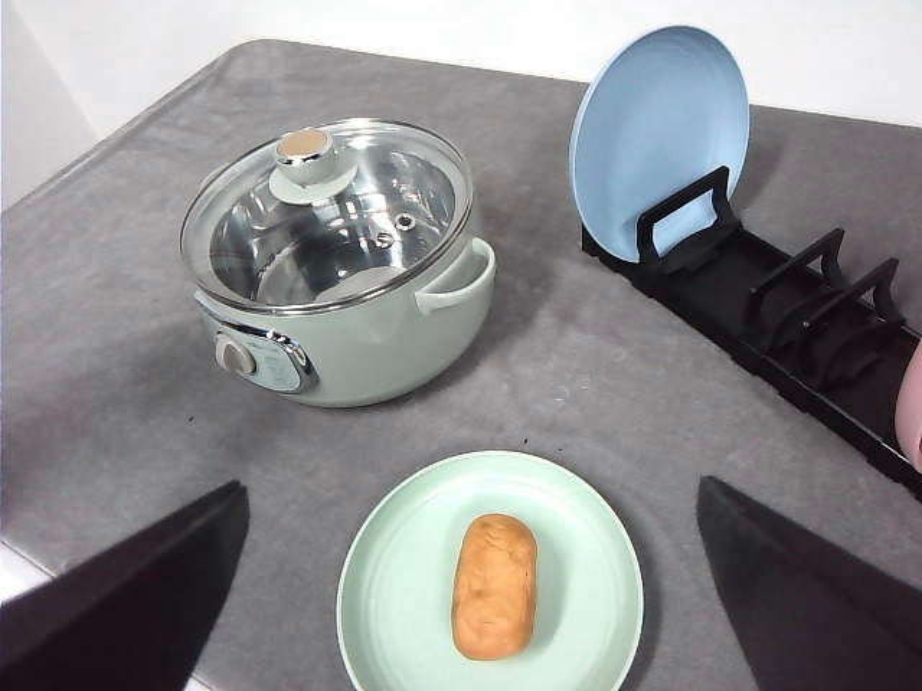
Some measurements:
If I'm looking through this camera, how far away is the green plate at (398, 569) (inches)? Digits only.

18.1

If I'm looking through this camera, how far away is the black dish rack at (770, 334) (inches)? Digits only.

20.7

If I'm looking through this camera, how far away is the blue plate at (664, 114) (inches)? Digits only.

23.0

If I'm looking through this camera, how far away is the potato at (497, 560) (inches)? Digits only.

16.0

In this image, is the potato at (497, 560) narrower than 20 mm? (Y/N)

N

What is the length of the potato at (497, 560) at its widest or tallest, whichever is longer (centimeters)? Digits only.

8.7

